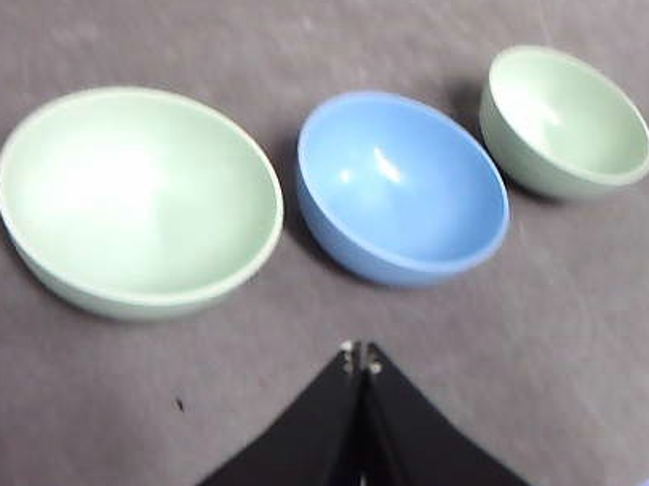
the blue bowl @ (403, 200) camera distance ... 0.49 m.
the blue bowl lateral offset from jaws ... Right: 0.03 m.
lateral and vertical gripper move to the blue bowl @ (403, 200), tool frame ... Right: 0.03 m and down: 0.09 m.
